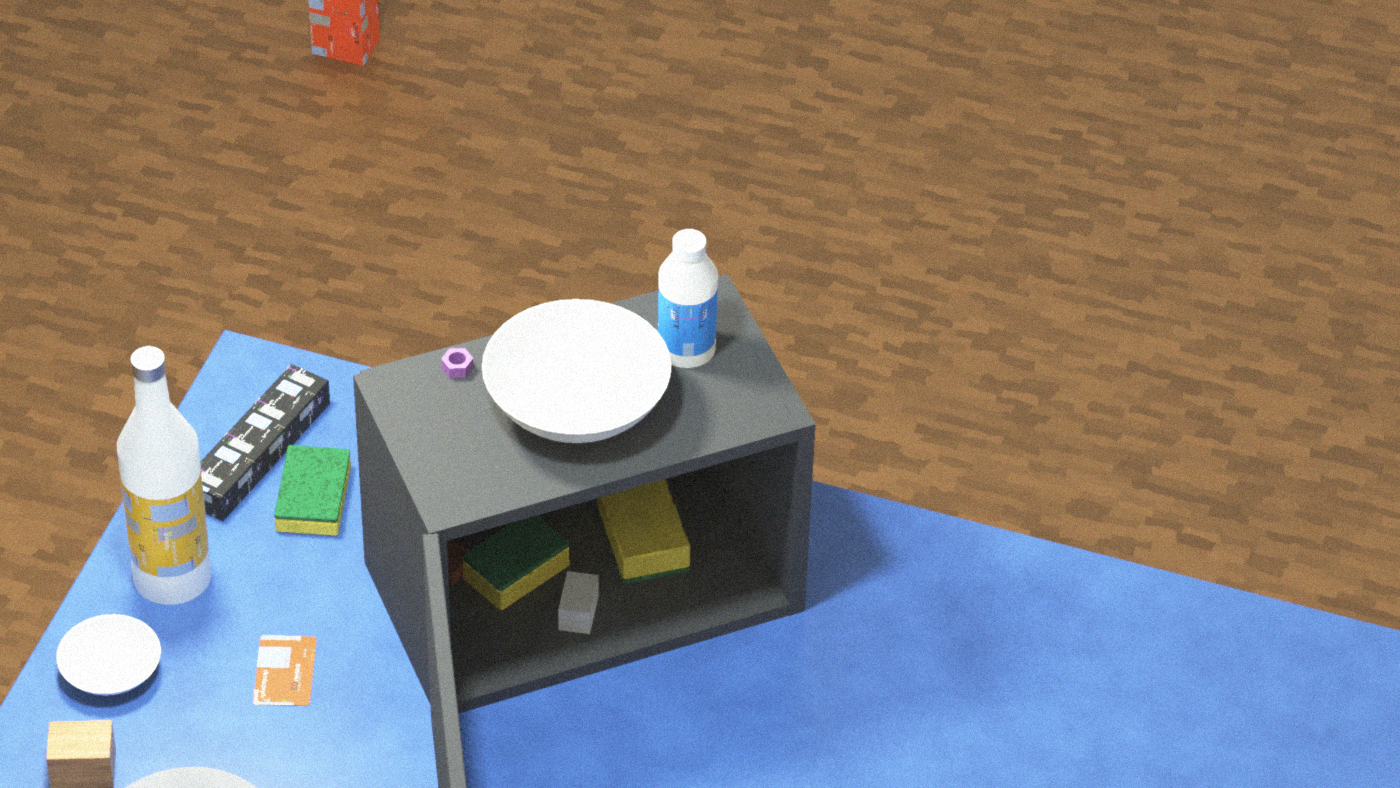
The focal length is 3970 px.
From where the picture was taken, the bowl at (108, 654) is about 3.79 m away.
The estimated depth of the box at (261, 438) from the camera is 3.95 m.
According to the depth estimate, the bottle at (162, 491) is 3.73 m from the camera.
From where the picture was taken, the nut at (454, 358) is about 3.71 m away.
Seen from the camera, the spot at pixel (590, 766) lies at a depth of 3.71 m.
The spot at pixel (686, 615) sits 3.82 m from the camera.
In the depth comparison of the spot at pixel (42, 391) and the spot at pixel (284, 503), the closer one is the spot at pixel (284, 503).
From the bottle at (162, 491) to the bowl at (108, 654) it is 0.18 m.
